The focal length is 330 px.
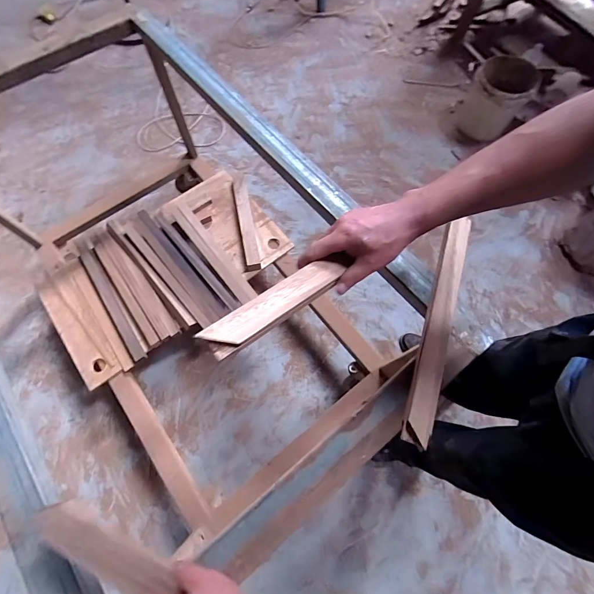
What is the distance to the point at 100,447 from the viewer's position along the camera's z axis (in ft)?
3.63

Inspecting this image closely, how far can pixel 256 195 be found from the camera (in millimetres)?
1482

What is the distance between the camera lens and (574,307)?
129.5cm

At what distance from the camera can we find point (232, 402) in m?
1.17

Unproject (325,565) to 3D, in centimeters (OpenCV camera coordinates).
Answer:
(8.1, 80.9, 103.9)

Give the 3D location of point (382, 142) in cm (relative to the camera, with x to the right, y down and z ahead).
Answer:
(40.5, -74.7, 158.5)

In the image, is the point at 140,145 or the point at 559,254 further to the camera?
the point at 140,145

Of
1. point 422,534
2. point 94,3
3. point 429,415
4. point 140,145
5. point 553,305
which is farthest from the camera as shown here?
point 94,3

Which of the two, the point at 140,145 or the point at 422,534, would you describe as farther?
the point at 140,145

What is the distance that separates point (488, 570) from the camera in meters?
1.03

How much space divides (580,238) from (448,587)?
130.4 cm

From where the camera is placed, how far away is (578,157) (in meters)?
0.33

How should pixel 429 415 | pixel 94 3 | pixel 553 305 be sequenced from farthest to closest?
pixel 94 3
pixel 553 305
pixel 429 415

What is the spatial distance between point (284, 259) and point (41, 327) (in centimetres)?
97.5

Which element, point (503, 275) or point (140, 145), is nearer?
point (503, 275)

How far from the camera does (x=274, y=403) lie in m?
1.18

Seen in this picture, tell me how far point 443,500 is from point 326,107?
177.3cm

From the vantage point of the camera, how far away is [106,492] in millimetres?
1055

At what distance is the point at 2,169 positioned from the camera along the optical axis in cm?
145.9

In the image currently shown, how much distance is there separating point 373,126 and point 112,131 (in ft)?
4.26

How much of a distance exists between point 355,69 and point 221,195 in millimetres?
1180

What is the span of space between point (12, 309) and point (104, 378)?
0.62 meters

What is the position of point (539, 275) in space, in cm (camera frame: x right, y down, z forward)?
(95.9, -9.1, 137.0)
